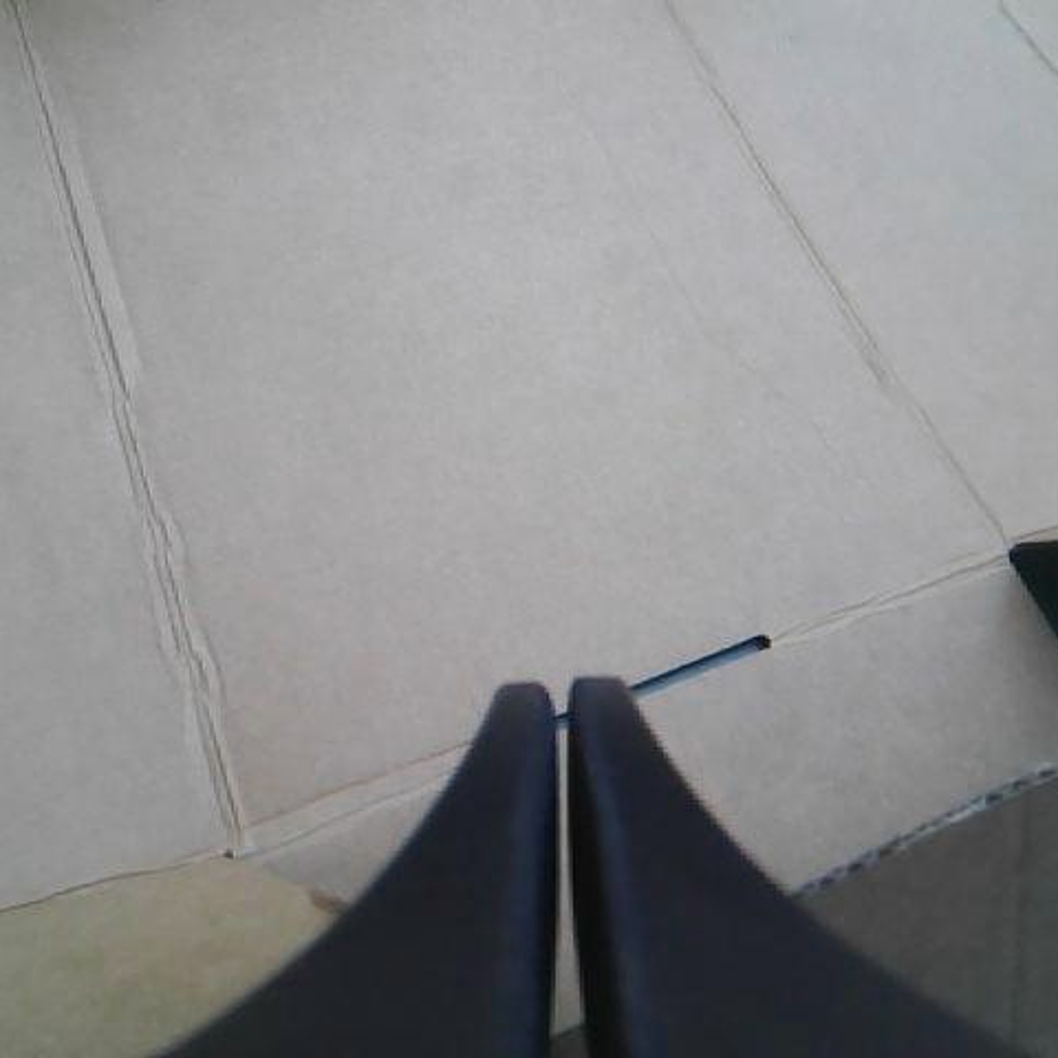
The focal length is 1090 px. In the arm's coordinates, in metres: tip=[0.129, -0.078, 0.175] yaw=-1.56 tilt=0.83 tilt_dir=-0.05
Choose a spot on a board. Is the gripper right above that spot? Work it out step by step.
Board: pixel (521, 331)
Where the gripper would land: (529, 880)
Error right in the picture ≈ -0.001 m
Error up in the picture ≈ 0.133 m
Picture right, in the arm's axes = (cos(yaw), sin(yaw)) = (cos(-1.56), sin(-1.56)) = (0.011, -1.000)
Picture up, in the arm's axes = (-sin(yaw), cos(yaw)) = (1.000, 0.011)
Move = error right × picture right + error up × picture up = -0.001 × (0.011, -1.000) + 0.133 × (1.000, 0.011) = (0.133, 0.002) m
Goal = tip + move = (0.129, -0.078) + (0.133, 0.002) = (0.262, -0.076) m
Distance to move = √(0.133² + 0.002²) = 0.133 m
Lined up (within 0.02 m)? 0.133 ≥ 0.02, so no
